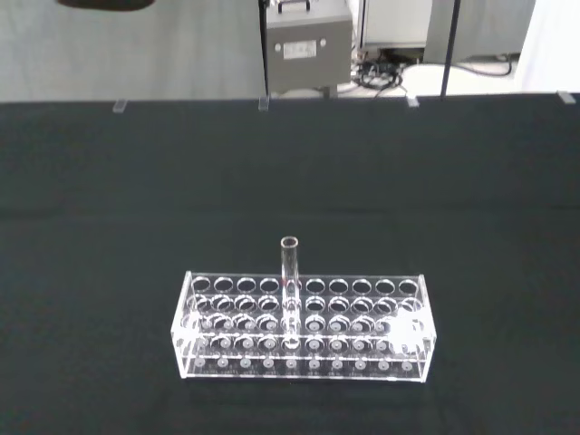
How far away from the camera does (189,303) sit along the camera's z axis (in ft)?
1.854

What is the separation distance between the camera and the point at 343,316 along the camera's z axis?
55.0 cm

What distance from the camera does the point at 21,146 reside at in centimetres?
91.5

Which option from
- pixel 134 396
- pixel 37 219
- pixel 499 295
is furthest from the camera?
pixel 37 219

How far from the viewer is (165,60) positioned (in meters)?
2.001

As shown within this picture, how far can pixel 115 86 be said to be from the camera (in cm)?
202.5

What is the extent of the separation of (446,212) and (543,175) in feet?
0.607

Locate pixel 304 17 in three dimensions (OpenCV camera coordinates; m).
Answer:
(0.042, -0.753, 2.081)

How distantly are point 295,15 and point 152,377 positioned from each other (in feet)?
5.885

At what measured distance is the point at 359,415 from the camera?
539 millimetres

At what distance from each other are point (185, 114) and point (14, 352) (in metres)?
0.522

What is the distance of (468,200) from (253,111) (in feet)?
1.375

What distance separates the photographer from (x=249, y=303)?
564 mm

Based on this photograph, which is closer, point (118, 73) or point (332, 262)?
point (332, 262)

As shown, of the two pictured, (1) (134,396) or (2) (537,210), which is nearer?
(1) (134,396)

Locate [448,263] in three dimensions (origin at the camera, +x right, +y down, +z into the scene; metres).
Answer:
(0.195, 0.056, 0.699)

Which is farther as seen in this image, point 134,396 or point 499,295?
point 499,295

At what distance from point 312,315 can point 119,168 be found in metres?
0.461

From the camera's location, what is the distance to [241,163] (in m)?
0.874

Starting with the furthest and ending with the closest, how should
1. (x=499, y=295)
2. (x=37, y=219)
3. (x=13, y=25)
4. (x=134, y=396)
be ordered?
(x=13, y=25)
(x=37, y=219)
(x=499, y=295)
(x=134, y=396)

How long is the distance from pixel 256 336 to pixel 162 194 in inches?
13.61

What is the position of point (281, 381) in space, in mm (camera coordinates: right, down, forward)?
(-12, 167, 567)

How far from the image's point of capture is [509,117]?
976mm
